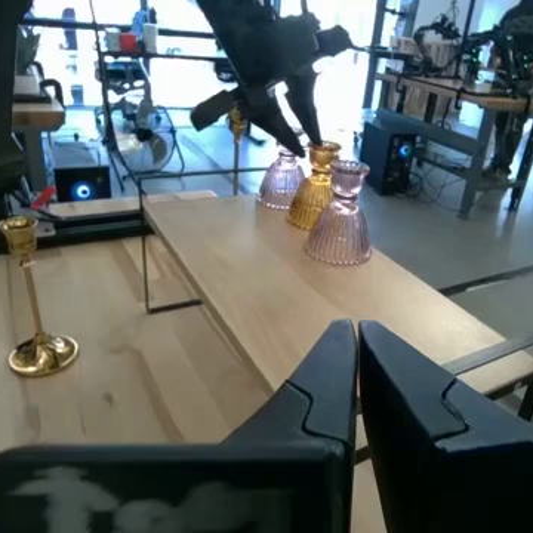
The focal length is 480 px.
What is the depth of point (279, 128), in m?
0.499
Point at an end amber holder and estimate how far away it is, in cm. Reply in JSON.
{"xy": [314, 194], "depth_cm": 53.1}
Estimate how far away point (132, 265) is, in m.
0.717
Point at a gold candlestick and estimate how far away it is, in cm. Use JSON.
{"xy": [45, 354], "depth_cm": 50.6}
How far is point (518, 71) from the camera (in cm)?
329.2
